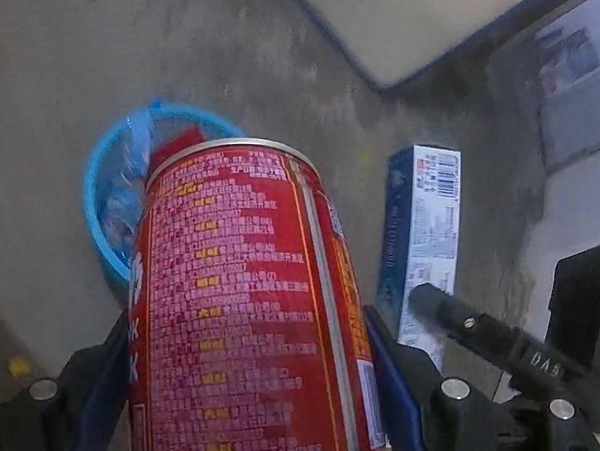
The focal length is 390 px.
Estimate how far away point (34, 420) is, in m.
0.06
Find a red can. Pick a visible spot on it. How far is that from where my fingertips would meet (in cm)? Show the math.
Where the fingertips would meet: at (251, 318), depth ≈ 13.1 cm
Red can: at (250, 321), depth ≈ 8.1 cm
Forward = object depth − fingertip depth = 8.1 − 13.1 = -5.0 cm
Right of the fingertips ≈ 0.0 cm
Down from the fingertips ≈ -1.3 cm
Straight-line distance = √(forward² + right² + down²) = √((-5.0)² + 0.0² + (-1.3)²) = 5.2 cm
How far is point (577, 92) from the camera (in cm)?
210.6
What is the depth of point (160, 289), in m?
0.09
